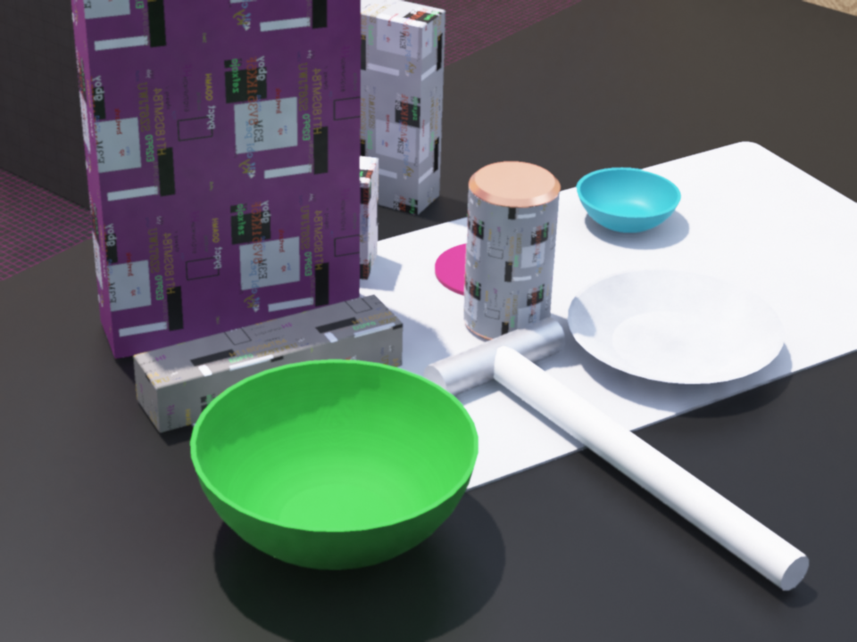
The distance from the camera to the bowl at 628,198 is 1.4m.
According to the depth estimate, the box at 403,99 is 1.4m from the camera.
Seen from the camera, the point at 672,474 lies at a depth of 1.1m.
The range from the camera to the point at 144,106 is 1.1m.
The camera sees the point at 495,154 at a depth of 1.5m.
